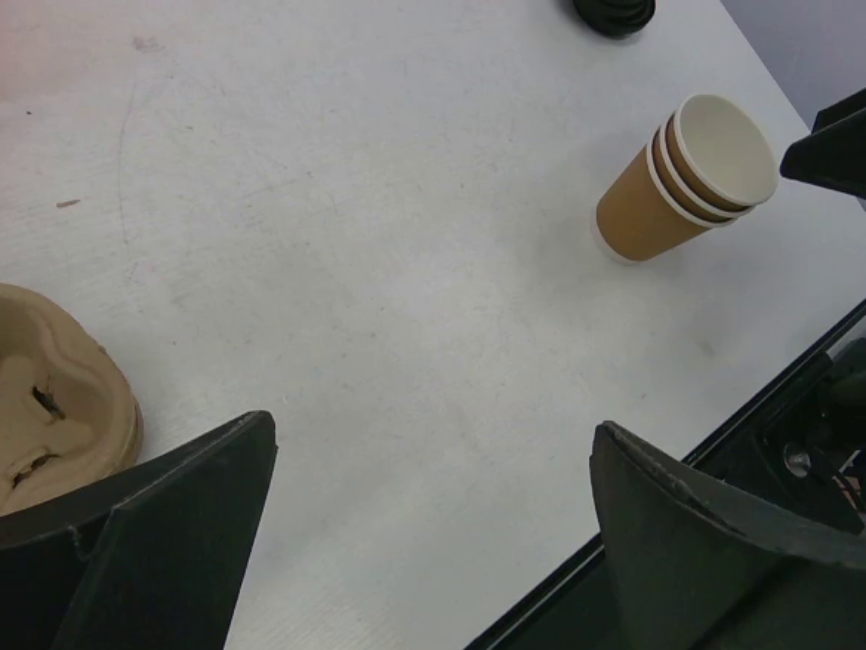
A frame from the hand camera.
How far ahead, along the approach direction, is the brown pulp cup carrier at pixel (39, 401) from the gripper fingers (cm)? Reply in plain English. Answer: Something like 7.4 cm.
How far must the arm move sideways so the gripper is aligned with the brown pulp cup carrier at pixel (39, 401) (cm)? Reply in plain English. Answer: Roughly 19.1 cm to the left.
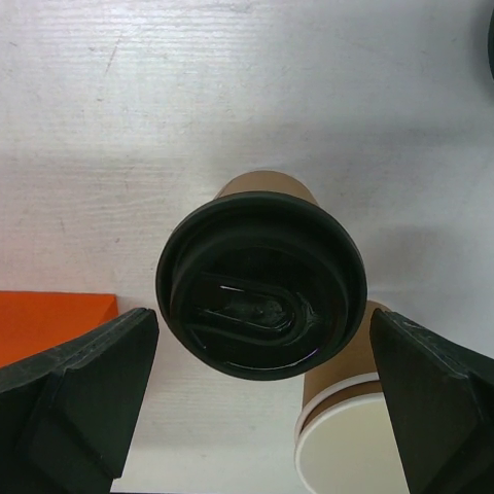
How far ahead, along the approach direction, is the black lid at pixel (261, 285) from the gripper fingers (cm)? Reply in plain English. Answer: Something like 0.7 cm.
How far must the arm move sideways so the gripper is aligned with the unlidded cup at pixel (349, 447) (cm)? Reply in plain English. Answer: Roughly 4.4 cm to the right.
